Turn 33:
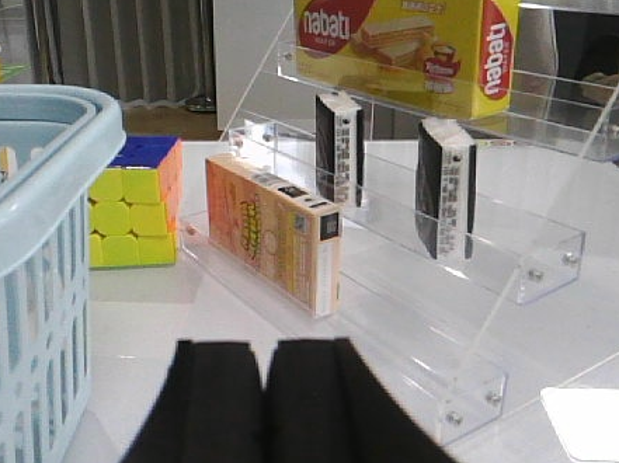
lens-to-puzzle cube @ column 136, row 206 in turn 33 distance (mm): 550
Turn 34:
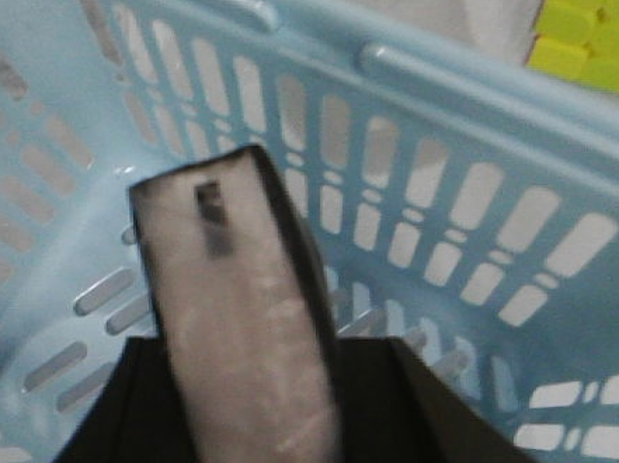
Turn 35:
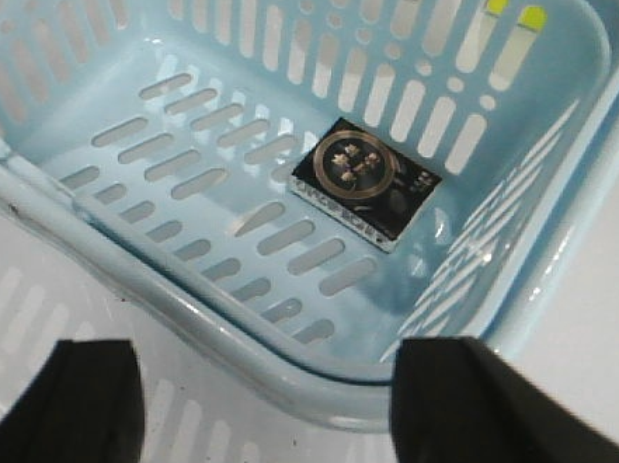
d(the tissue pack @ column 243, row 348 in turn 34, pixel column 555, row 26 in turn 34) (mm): 343
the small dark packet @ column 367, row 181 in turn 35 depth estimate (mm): 411
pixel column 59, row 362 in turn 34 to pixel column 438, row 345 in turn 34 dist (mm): 198
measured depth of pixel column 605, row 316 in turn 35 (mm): 421
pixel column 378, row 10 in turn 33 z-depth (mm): 494
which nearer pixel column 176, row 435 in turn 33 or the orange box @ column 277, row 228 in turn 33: pixel column 176, row 435 in turn 33
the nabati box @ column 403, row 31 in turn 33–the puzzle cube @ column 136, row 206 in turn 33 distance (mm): 246
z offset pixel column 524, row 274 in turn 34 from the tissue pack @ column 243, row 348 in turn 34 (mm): 196
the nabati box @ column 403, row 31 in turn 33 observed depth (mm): 481
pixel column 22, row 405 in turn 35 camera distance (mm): 94
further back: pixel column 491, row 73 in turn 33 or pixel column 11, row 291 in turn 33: pixel column 491, row 73 in turn 33
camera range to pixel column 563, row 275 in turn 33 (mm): 400
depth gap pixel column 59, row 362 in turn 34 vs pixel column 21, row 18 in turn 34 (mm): 89
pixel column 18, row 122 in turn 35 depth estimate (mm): 408
